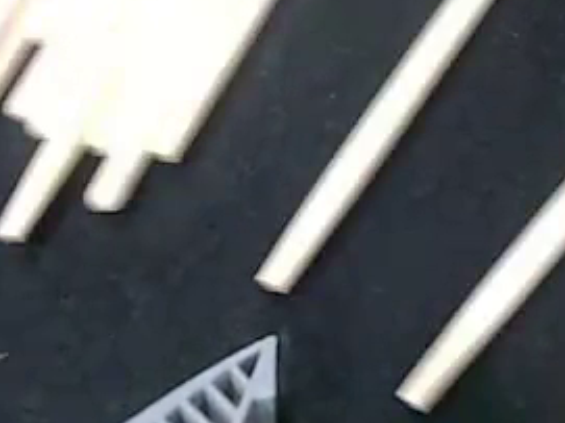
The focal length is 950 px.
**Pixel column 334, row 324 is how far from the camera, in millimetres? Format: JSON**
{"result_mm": 163}

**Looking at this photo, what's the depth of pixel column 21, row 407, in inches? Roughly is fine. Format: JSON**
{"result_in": 6}

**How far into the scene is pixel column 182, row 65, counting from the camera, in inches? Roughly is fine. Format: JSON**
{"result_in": 7}

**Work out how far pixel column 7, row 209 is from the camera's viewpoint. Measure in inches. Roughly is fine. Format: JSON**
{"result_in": 7}

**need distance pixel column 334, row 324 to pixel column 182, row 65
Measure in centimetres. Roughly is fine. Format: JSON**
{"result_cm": 6}

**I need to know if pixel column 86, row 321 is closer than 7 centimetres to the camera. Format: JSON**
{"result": false}

